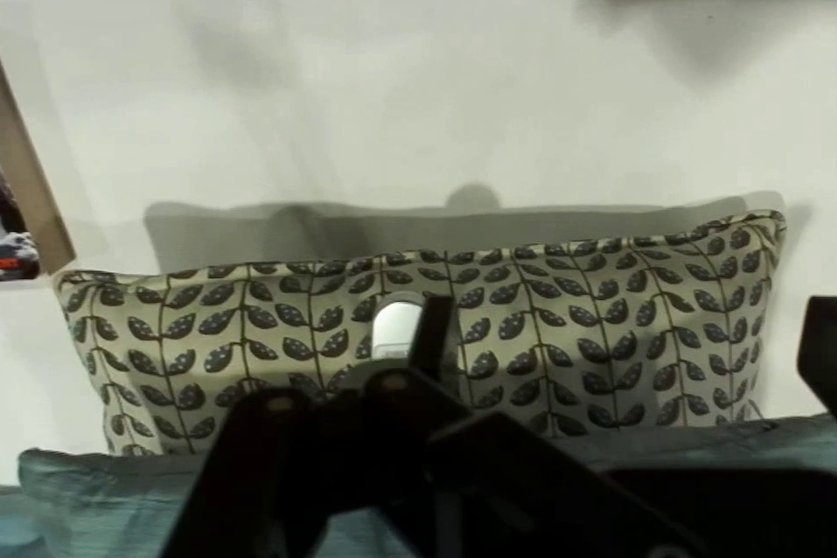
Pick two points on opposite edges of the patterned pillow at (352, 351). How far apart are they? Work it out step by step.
Physical size: about 42.6 cm
Edges: (90, 374), (764, 315)
Size in the image = sqrt((764 - 90)^2 + (374 - 315)^2) = 677 px
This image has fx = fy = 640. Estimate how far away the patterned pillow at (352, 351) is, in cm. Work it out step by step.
Distance = focal length * physical size / size in the image = 640 * 42.6 / 677 = 40.3 cm
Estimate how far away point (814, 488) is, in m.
0.09
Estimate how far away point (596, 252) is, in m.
0.43
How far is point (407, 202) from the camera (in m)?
0.48
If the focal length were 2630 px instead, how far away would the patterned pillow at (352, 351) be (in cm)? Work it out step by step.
Distance = focal length * physical size / size in the image = 2630 * 42.6 / 677 = 165.5 cm
